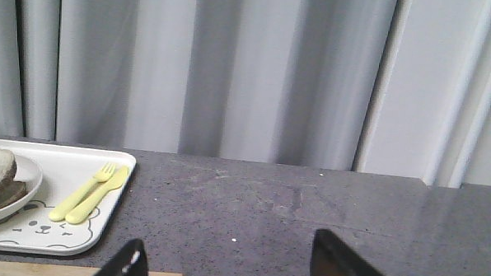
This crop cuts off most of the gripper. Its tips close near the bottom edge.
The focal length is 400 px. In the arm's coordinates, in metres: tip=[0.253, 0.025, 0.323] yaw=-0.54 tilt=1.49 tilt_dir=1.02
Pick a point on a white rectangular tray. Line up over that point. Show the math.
White rectangular tray: at (25, 232)
Where the gripper would land: below the picture
Error right in the picture ≈ -0.222 m
Error up in the picture ≈ 0.300 m
Picture right, in the arm's axes = (cos(yaw), sin(yaw)) = (cos(-0.54), sin(-0.54)) = (0.858, -0.514)
Picture up, in the arm's axes = (-sin(yaw), cos(yaw)) = (0.514, 0.858)
Move = error right * picture right + error up * picture up = -0.222 * (0.858, -0.514) + 0.300 * (0.514, 0.858) = (-0.036, 0.372) m
Goal = tip + move = (0.253, 0.025) + (-0.036, 0.372) = (0.217, 0.397) m
Length of the move = sqrt((-0.036)^2 + 0.372^2) = 0.374 m
Lined up before the move (within 0.02 m)? 0.374 >= 0.02, so no
